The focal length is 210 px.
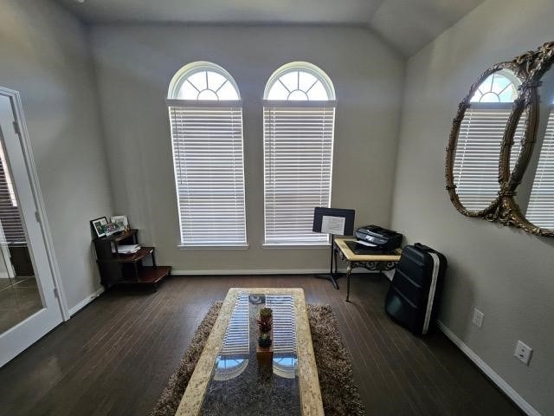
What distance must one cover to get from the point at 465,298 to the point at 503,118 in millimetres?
1360

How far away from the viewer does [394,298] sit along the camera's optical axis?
6.89 feet

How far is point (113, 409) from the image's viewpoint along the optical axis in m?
1.33

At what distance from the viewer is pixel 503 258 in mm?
1410

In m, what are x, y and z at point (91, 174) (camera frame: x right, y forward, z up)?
(-2.12, 2.39, 0.38)

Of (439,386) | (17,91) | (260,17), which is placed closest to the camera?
(439,386)

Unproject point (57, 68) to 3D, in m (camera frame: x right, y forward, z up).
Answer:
(-2.14, 2.05, 1.36)

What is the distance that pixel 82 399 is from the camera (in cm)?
139

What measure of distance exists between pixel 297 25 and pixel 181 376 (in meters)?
3.48

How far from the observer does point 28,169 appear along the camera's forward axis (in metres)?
1.81

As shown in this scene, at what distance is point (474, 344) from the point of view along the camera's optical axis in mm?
1618

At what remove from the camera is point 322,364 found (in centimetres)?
159

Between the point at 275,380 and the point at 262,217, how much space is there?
1.85m

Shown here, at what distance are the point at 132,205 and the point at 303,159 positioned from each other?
2290 millimetres

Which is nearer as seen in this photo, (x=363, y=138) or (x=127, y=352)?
(x=127, y=352)

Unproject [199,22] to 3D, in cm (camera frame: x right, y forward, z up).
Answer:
(-85, 232, 204)

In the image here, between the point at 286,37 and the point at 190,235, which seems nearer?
the point at 286,37

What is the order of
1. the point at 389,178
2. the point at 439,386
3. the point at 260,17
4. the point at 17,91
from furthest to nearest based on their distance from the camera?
the point at 389,178 > the point at 260,17 > the point at 17,91 > the point at 439,386

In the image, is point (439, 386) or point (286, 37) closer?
point (439, 386)

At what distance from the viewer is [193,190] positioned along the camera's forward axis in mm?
2732

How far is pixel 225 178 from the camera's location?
8.87ft

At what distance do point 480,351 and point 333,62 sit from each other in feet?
9.92

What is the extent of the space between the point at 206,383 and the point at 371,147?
2.75 meters
